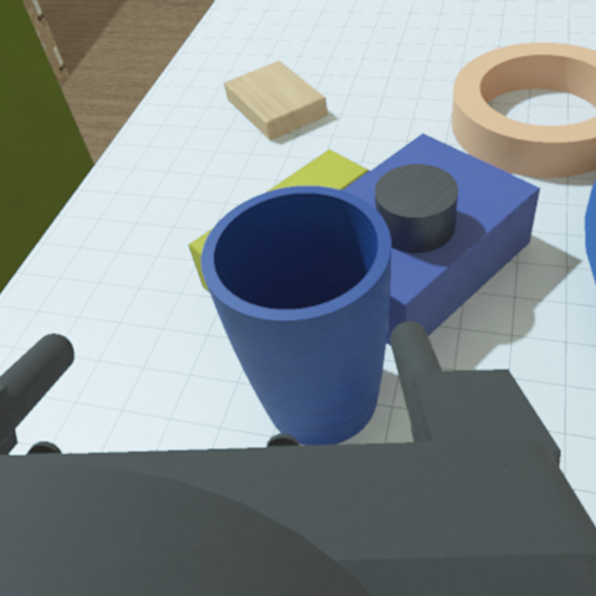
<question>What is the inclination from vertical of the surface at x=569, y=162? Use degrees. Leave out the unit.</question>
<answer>0</answer>
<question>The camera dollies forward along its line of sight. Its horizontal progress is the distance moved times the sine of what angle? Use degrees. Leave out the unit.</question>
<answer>42</answer>
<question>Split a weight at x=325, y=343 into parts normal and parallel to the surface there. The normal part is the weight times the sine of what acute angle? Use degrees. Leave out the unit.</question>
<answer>2</answer>
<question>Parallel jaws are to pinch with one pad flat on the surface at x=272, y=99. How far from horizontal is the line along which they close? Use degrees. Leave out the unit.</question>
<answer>90</answer>
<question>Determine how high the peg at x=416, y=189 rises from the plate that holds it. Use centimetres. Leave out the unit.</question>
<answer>2.1</answer>
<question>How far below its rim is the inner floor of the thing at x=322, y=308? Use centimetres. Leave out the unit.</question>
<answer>8.8</answer>
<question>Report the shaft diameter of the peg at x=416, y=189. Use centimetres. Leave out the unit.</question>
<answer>3.6</answer>
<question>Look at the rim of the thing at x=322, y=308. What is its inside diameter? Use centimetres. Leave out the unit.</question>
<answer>5.5</answer>
